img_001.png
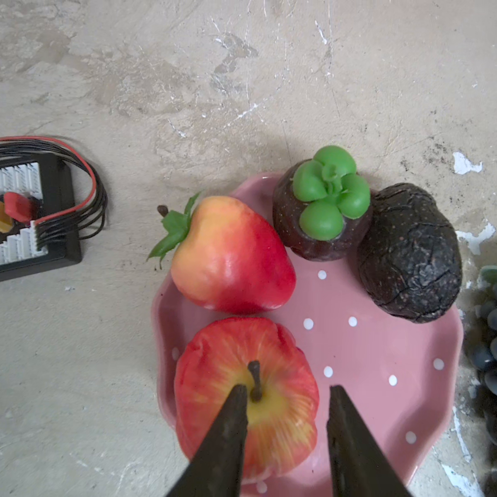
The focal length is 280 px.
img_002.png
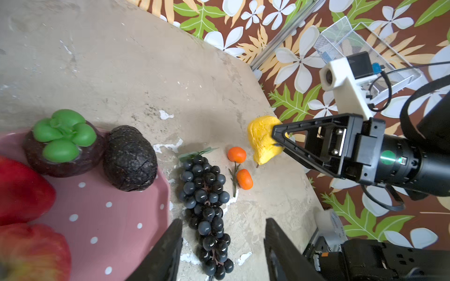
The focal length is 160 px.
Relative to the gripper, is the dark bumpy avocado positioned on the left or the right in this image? left
